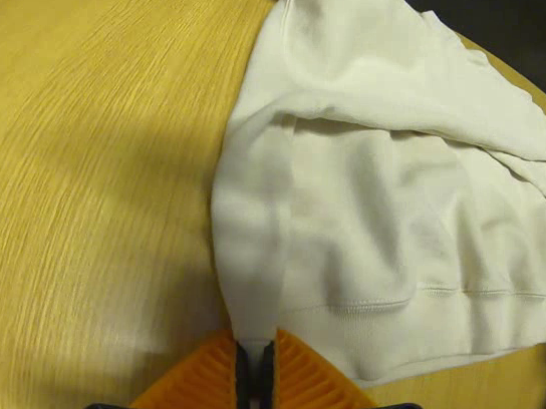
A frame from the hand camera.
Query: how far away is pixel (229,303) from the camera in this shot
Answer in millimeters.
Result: 136
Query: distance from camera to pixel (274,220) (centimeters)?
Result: 15.1
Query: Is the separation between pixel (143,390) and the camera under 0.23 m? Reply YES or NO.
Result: YES
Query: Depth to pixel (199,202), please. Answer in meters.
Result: 0.159
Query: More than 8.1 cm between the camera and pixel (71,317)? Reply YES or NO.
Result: YES
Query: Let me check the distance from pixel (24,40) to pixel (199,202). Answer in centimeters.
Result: 22.6
